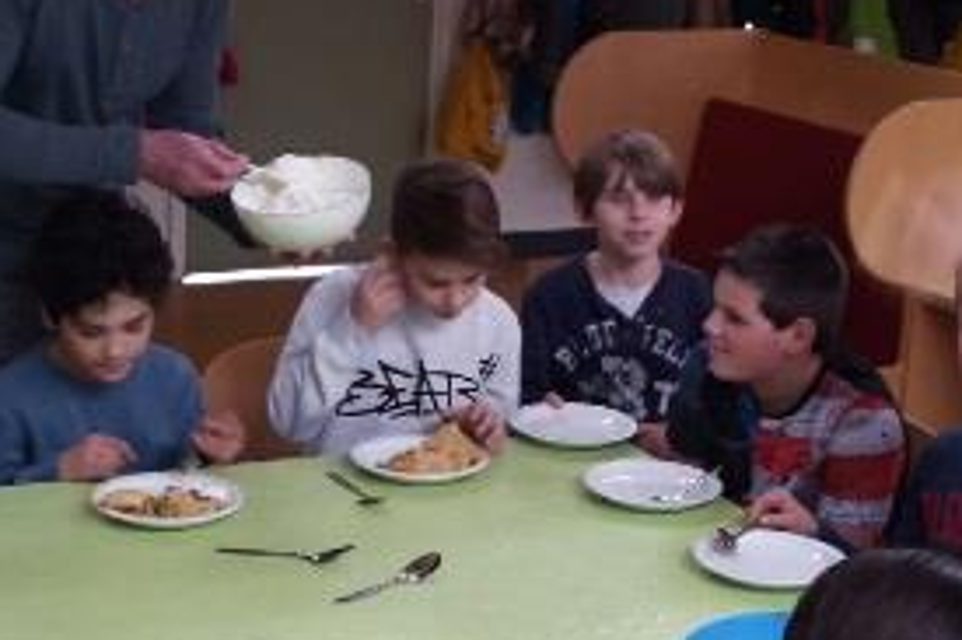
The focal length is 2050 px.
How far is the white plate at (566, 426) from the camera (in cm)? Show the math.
Edge pixels: (509, 425), (638, 425)
True size: about 18.0 cm
Size in pixels = 638 - 509 = 129 px
Depth = focal length * true size / size in pixels = 2050 * 18.0 / 129 = 286.0 cm
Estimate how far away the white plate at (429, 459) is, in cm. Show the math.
Edge pixels: (347, 459), (490, 459)
True size: about 18.7 cm
Size in pixels = 490 - 347 = 143 px
Depth = focal length * true size / size in pixels = 2050 * 18.7 / 143 = 268.1 cm
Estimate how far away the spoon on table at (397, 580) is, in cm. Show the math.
Edge pixels: (340, 604), (441, 553)
True size: about 12.7 cm
Size in pixels = sqrt((441 - 340)^2 + (604 - 553)^2) = 113 px
Depth = focal length * true size / size in pixels = 2050 * 12.7 / 113 = 230.4 cm
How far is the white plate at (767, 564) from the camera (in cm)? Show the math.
Edge pixels: (689, 546), (832, 565)
True size: about 16.2 cm
Size in pixels = sqrt((832 - 689)^2 + (565 - 546)^2) = 144 px
Depth = focal length * true size / size in pixels = 2050 * 16.2 / 144 = 230.6 cm
